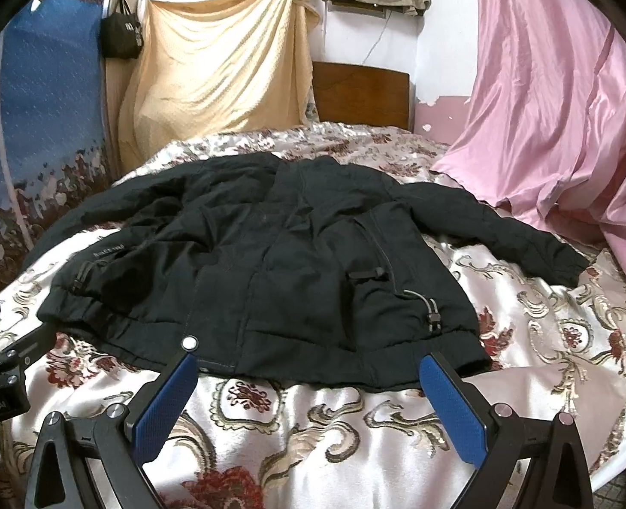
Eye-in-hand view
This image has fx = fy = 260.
Are the camera and the yellow cloth at (219, 66) separated by more than 300 centimetres? Write 1 for yes and 0 for no. Answer: 0
The wooden headboard at (361, 92) vs the black padded jacket at (270, 272): is the first one farther from the camera? Write 1 for yes and 0 for no. Answer: 1
Find the depth of pixel (479, 361). Tell me briefly. Answer: Roughly 18 centimetres from the viewpoint.
In this picture, how far from the camera is the shiny floral bedspread at (313, 443)? Tell me briefly. Answer: Around 12 centimetres.
How far is pixel (451, 112) from me, looking through this camera? Tell me briefly. Answer: Roughly 125 centimetres.
